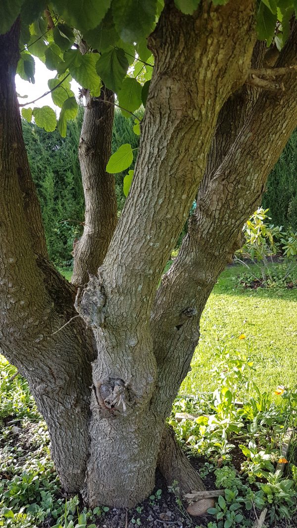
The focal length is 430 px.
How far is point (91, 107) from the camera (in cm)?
132.7
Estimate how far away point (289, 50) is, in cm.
90.1
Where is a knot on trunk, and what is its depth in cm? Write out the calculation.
Position in the image: (91, 302)
Opposite edges: (90, 274), (93, 329)
Span in pixels = √((93 - 90)² + (329 - 274)²) = 55 px
Physical span ≈ 11.8 cm
Distance = focal length × physical span / span in pixels = 430 × 11.8 / 55 = 92.3 cm
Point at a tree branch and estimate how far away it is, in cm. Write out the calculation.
Position in the image: (95, 183)
Opposite edges: (84, 44), (84, 282)
Span in pixels = 282 - 44 = 238 px
Physical span ≈ 76.3 cm
Distance = focal length × physical span / span in pixels = 430 × 76.3 / 238 = 137.9 cm
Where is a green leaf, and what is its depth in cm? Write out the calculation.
Position in the image: (112, 68)
Opposite edges: (113, 91), (114, 47)
Span in pixels = √((114 - 113)² + (91 - 47)²) = 44 px
Physical span ≈ 8.7 cm
Distance = focal length × physical span / span in pixels = 430 × 8.7 / 44 = 85.0 cm
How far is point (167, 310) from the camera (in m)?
1.095
